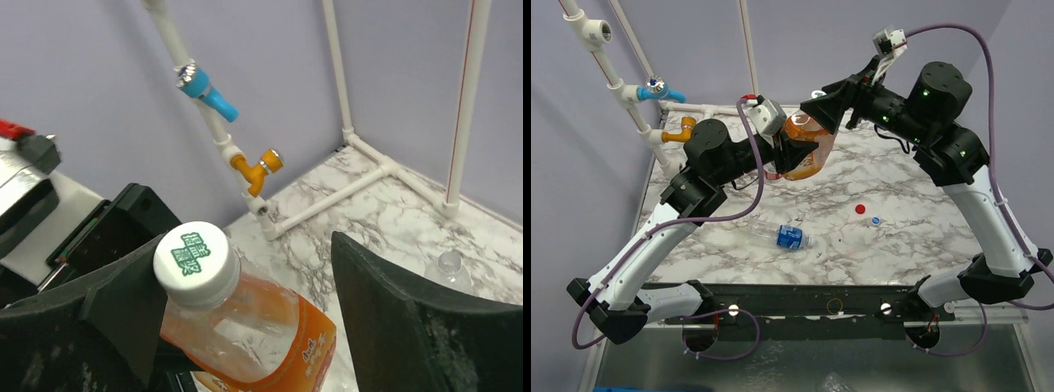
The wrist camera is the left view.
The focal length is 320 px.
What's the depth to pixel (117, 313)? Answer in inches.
3.7in
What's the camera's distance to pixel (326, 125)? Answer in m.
0.948m
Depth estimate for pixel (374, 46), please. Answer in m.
0.696m
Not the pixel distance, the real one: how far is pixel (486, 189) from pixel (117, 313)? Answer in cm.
78.6cm
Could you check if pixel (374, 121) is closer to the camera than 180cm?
Yes
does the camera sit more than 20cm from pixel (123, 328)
No
